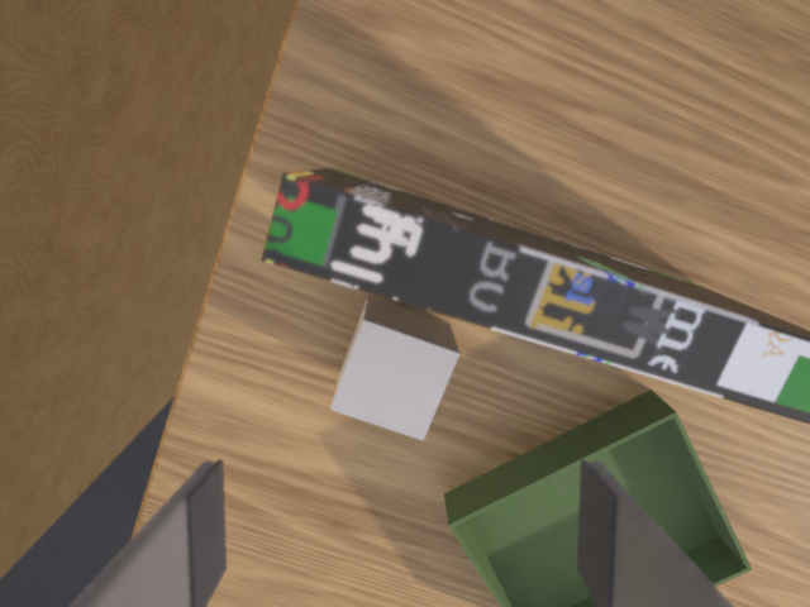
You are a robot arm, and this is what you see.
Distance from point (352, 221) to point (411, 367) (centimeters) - 8 centimeters
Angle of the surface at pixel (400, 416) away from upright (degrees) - 90 deg
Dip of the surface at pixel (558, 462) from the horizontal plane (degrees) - 89 deg
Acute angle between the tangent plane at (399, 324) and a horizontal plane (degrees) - 90 deg
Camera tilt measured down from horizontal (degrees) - 75 deg
